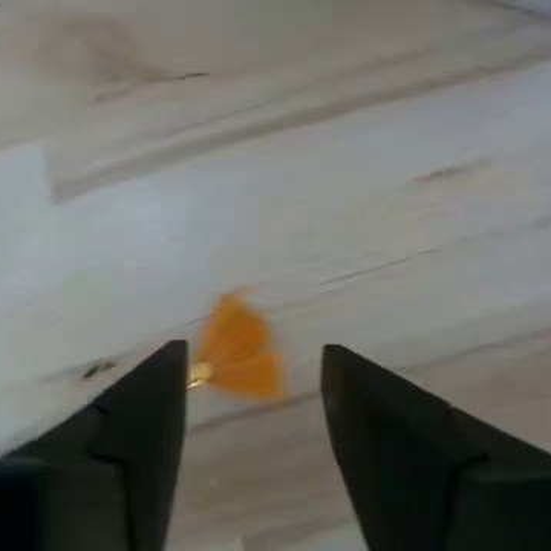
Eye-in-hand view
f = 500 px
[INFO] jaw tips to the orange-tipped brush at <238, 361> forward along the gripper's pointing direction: 35 mm.
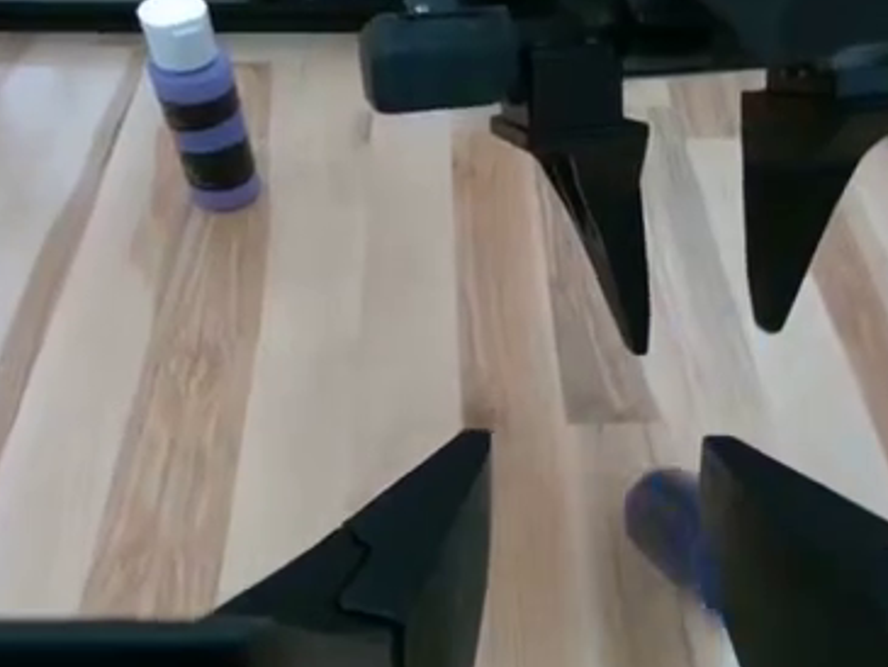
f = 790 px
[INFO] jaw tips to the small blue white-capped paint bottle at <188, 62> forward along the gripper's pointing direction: 251 mm.
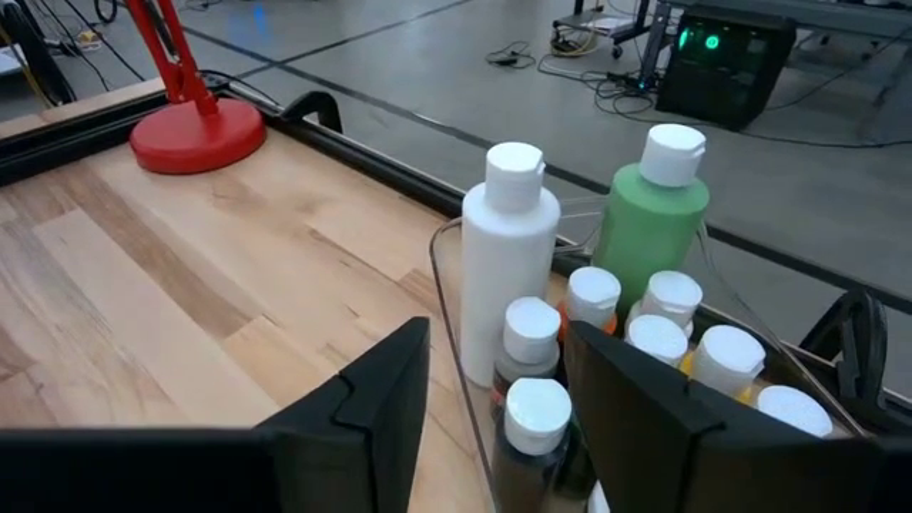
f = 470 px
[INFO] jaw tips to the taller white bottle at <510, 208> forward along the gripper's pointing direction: 119 mm.
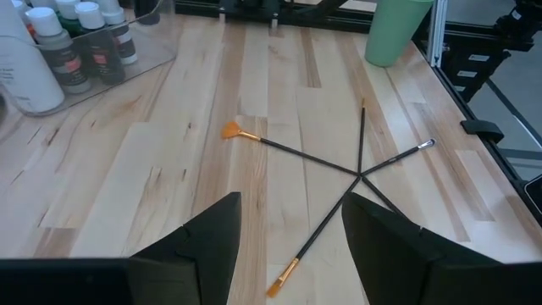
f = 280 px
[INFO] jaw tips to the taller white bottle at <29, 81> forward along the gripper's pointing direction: 220 mm.
